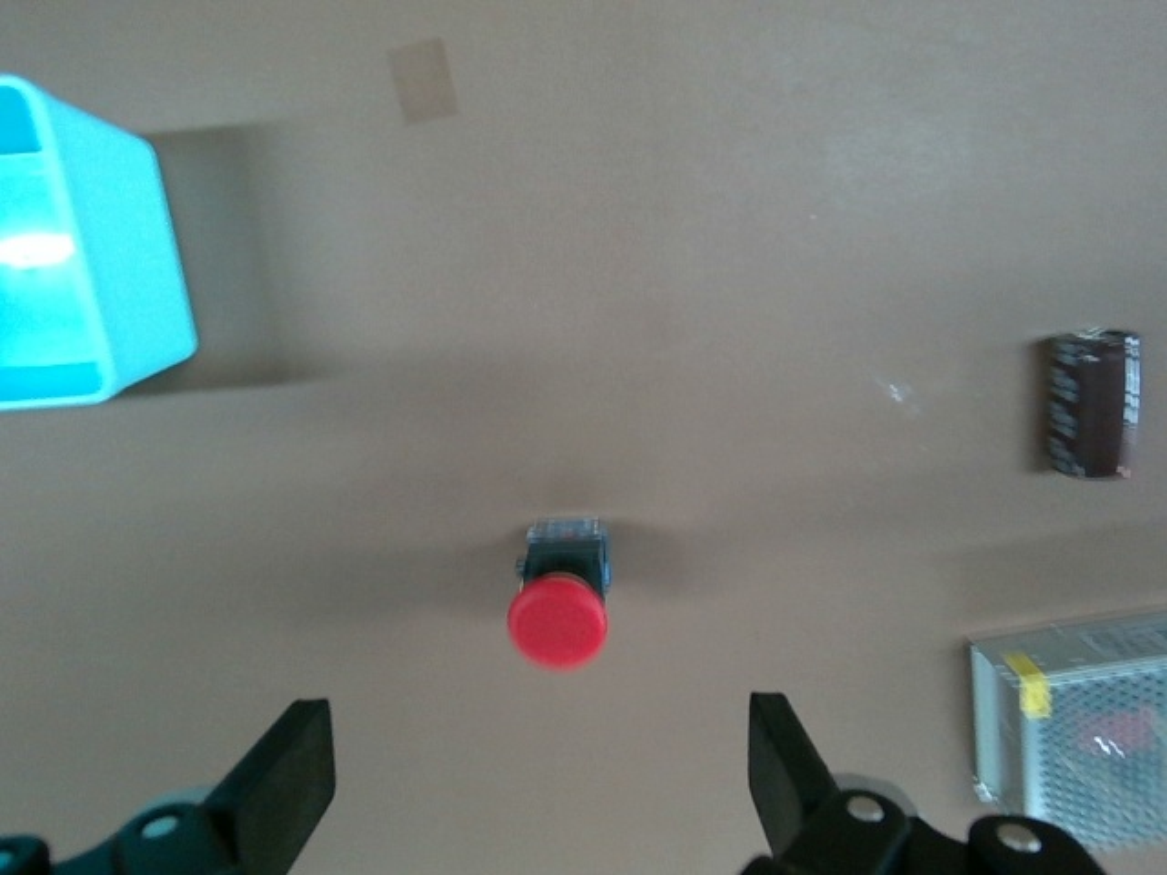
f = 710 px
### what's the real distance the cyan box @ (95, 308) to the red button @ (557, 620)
Looks like 201 mm.

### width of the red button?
Around 39 mm, I'd say.

